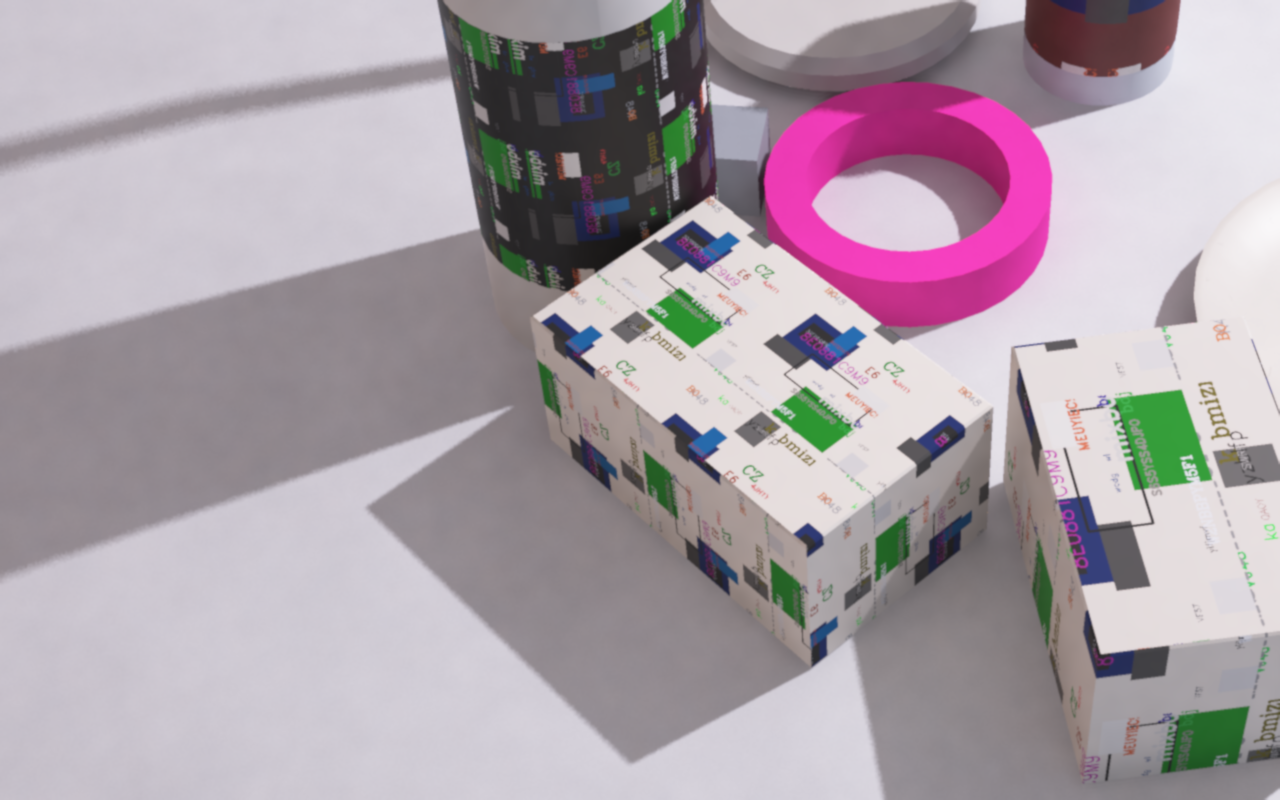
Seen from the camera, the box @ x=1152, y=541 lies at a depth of 68.6 centimeters.
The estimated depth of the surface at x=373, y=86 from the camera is 95.4 centimeters.
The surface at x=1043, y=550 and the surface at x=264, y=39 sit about 43.0 centimeters from each other.
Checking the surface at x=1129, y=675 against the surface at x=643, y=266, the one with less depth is the surface at x=1129, y=675.
